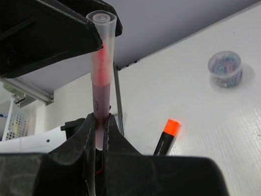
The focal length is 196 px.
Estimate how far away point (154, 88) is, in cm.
51.5
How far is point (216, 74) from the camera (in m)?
0.388
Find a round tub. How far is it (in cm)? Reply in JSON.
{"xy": [225, 68], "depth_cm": 38.4}
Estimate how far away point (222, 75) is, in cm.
38.3
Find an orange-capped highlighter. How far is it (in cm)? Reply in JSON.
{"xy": [167, 134], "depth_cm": 42.6}
